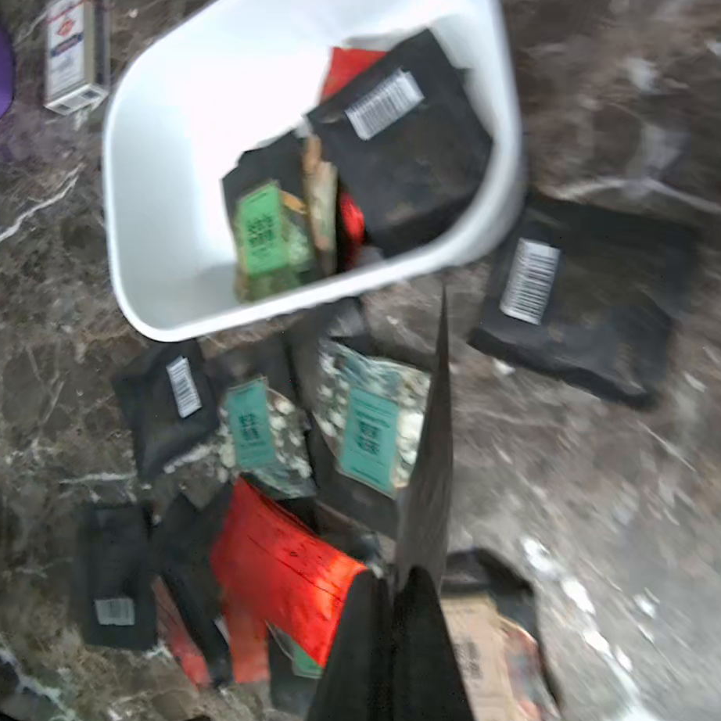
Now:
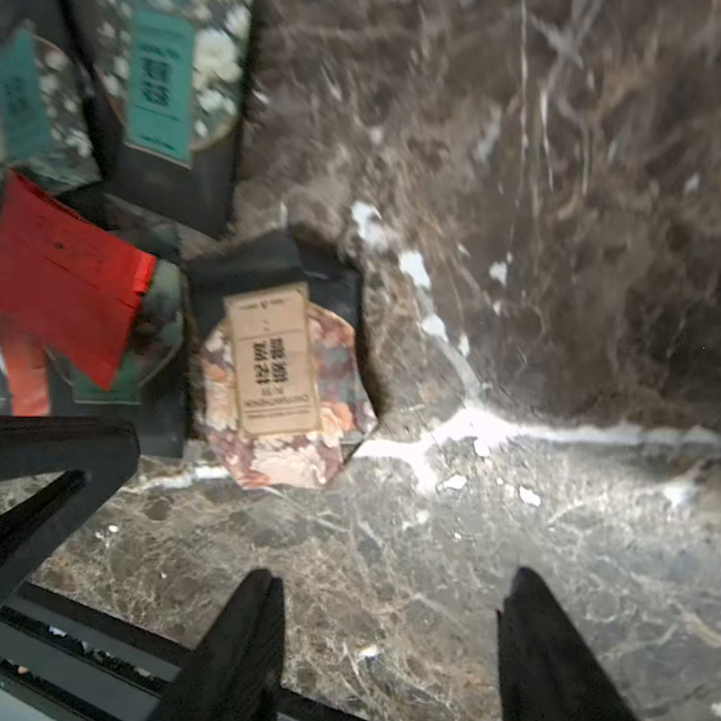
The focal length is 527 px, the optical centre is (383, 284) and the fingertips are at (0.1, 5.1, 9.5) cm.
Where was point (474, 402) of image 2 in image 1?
[637, 709]
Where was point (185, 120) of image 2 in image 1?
[391, 466]
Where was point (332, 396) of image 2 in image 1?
[521, 695]
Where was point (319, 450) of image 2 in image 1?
out of view
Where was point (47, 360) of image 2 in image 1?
[269, 635]
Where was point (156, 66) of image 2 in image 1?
[369, 428]
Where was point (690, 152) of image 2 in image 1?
out of view
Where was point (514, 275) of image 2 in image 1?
[660, 612]
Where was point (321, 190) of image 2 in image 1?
[498, 525]
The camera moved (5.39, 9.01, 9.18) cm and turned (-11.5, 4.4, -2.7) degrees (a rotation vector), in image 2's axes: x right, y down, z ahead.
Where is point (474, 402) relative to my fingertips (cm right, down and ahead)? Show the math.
Same point in image 1: (637, 709)
Lens distortion: small, but non-square pixels can throw off triangulation
Estimated depth ≈ 17.0 cm
Right of the camera ≈ 2.9 cm
Down from the camera ≈ 3.5 cm
From the fingertips = (right, down, depth) - fingertips = (2.9, 3.5, 17.0) - (0.1, 5.1, 9.5) = (2.8, -1.6, 7.5) cm
Between the fingers? no
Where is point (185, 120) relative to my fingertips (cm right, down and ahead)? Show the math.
Same point in image 1: (391, 466)
Lens distortion: small, but non-square pixels can throw off triangulation
Estimated depth ≈ 19.8 cm
Right of the camera ≈ -7.4 cm
Down from the camera ≈ -5.8 cm
From the fingertips = (right, down, depth) - fingertips = (-7.4, -5.8, 19.8) - (0.1, 5.1, 9.5) = (-7.5, -10.9, 10.3) cm
Between the fingers? no
